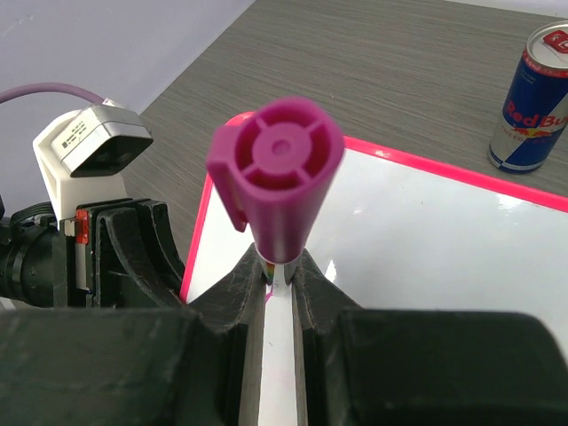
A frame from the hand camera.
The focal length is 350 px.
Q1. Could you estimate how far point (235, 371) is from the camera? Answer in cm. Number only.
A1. 5.5

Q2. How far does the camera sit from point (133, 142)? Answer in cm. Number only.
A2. 20.8

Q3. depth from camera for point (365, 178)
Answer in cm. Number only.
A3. 17.3

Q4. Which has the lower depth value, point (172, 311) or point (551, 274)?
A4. point (172, 311)

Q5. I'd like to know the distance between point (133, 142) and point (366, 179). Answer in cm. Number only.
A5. 13.9

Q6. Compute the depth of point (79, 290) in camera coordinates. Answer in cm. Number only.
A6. 20.7

